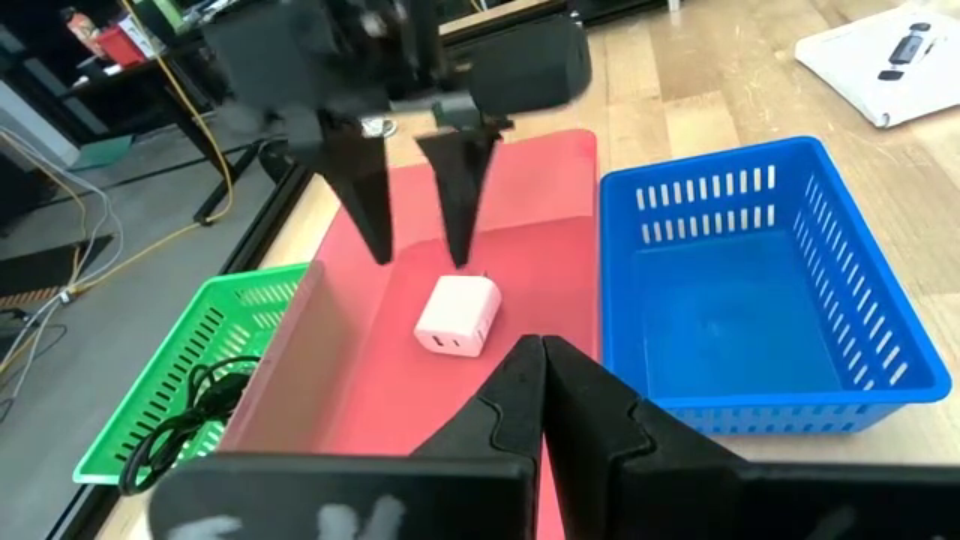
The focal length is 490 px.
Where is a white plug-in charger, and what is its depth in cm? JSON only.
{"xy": [458, 317], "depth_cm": 29.3}
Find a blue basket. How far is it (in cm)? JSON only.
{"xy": [840, 255], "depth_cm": 22.5}
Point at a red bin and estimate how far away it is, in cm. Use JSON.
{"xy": [323, 360], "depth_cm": 31.3}
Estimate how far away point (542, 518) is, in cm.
22.7
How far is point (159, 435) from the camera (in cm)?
24.9
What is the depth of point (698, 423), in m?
0.205
